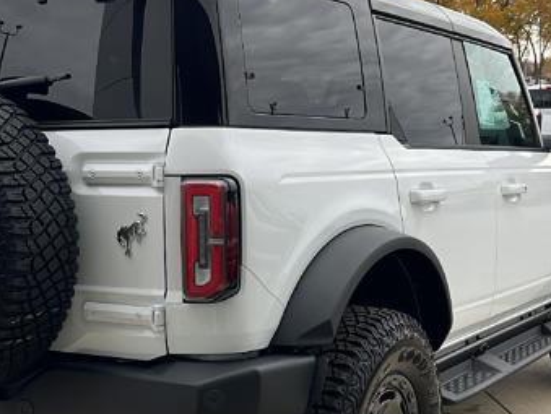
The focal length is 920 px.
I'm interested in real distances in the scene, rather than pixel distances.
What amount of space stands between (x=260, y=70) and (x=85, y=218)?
70 cm

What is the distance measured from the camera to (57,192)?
2.54 meters

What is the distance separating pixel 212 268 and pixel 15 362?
60 centimetres

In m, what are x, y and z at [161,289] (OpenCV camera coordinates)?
(-0.32, 0.23, 2.56)

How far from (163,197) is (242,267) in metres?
0.29

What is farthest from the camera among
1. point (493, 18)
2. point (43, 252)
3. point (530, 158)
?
point (493, 18)

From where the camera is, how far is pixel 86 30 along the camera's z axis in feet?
9.22

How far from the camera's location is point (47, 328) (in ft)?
8.26

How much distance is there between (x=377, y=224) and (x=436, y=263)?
1.07 feet

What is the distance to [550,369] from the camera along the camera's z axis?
5.86m

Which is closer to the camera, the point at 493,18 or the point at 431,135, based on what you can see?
the point at 431,135

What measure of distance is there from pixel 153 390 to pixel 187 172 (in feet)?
1.99

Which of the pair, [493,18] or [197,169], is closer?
[197,169]

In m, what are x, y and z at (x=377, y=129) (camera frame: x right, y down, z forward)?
(0.38, -0.28, 3.40)

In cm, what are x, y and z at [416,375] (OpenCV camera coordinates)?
(50, 59, 320)

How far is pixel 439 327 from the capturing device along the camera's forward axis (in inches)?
140

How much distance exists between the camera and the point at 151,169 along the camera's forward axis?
2.54 metres

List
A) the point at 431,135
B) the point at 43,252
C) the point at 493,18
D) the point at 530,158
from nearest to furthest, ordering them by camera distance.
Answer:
the point at 43,252, the point at 431,135, the point at 530,158, the point at 493,18

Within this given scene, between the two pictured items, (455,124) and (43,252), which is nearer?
(43,252)

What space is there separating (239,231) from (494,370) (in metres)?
2.08

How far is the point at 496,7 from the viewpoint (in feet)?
145

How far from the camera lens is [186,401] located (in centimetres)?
247

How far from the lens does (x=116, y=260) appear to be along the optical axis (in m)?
2.60
